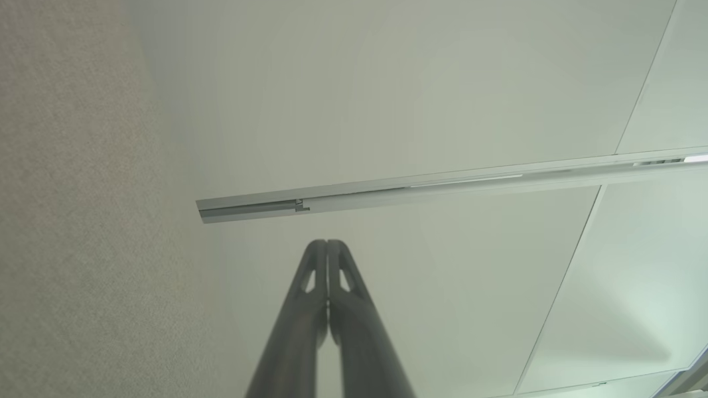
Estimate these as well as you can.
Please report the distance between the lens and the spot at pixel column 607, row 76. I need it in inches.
Around 22.4 in.
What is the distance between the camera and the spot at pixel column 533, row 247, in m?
Roughly 0.751 m.
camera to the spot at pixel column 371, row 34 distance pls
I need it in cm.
Close to 49.0 cm.
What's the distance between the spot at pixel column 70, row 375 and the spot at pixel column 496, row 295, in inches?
The distance is about 33.4 in.
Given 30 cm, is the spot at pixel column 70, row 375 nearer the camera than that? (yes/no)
Yes.
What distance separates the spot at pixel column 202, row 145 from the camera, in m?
Somewhere near 0.561 m.
